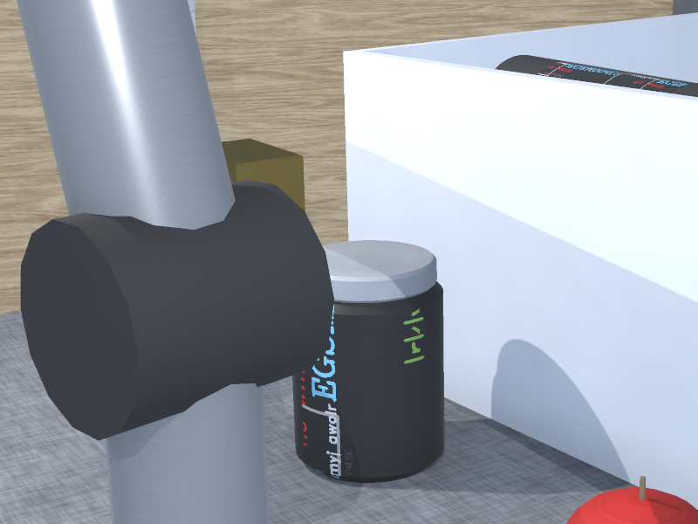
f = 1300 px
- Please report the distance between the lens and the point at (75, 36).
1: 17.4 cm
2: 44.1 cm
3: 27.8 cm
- 2
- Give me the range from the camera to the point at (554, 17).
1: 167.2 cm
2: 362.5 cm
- 2
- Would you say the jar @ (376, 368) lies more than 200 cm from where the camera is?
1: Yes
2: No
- 2
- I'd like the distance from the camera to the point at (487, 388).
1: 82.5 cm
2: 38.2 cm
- 1
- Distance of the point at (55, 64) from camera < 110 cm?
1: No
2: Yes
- 2
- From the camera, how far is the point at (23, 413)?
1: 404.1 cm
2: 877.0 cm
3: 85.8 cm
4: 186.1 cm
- 3
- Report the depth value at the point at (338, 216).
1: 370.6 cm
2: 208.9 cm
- 1
